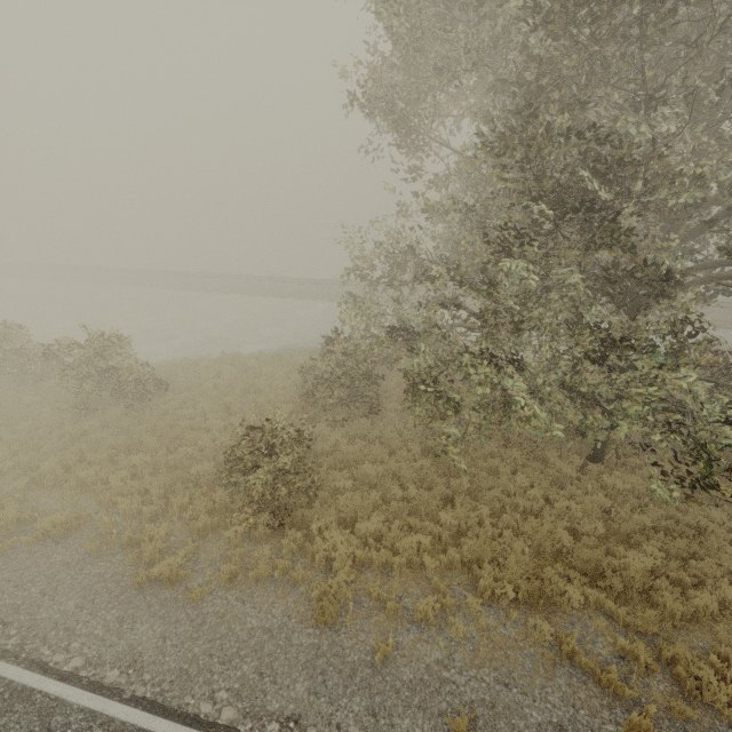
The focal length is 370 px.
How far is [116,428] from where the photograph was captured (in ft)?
43.9

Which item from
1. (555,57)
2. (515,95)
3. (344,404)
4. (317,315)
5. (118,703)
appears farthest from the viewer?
(317,315)

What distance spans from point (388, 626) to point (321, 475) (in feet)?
14.8

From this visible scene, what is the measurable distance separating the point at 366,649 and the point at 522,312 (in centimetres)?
728

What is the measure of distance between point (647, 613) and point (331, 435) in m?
8.61

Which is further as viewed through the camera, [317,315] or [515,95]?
[317,315]

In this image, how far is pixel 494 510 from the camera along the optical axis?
9.80 meters

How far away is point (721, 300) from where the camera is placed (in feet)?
97.8

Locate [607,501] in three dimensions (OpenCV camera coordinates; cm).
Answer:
(634, 355, 959)

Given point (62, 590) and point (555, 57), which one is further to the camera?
point (62, 590)

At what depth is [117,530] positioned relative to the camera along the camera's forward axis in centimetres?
899

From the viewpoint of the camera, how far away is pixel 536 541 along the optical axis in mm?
8578

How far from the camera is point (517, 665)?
20.9 ft

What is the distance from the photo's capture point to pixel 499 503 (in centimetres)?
983

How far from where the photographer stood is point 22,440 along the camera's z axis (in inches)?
476

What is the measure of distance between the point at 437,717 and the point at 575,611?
348cm

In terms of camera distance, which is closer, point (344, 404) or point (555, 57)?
point (555, 57)

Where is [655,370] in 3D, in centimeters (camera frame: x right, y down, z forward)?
(559, 8, 706)

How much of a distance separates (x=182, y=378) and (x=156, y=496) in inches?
320

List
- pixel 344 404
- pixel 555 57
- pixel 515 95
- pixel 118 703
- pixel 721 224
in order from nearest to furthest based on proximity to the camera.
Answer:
1. pixel 118 703
2. pixel 555 57
3. pixel 515 95
4. pixel 721 224
5. pixel 344 404

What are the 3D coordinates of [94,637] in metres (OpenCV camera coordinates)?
(-5.01, 5.01, 6.75)

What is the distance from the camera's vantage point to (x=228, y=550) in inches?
334

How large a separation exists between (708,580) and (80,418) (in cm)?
1865
